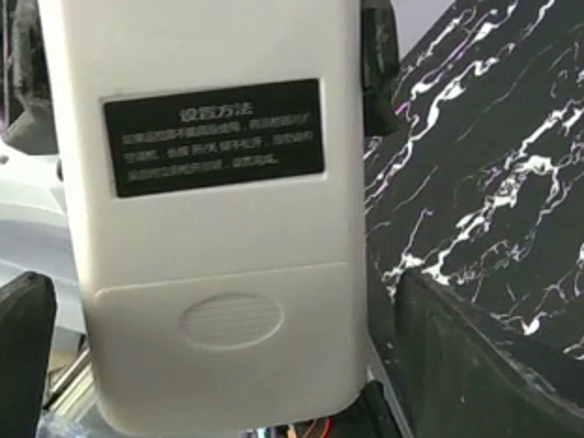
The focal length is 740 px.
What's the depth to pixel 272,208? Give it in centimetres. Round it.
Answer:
13 centimeters
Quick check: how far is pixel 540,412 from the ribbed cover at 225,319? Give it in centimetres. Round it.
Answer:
7 centimeters
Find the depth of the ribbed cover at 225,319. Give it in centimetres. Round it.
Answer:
14 centimeters
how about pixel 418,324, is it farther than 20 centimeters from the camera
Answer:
no
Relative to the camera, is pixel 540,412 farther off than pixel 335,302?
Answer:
no
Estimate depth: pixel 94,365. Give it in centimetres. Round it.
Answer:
14 centimeters
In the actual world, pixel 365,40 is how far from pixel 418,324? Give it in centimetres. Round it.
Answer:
5 centimeters
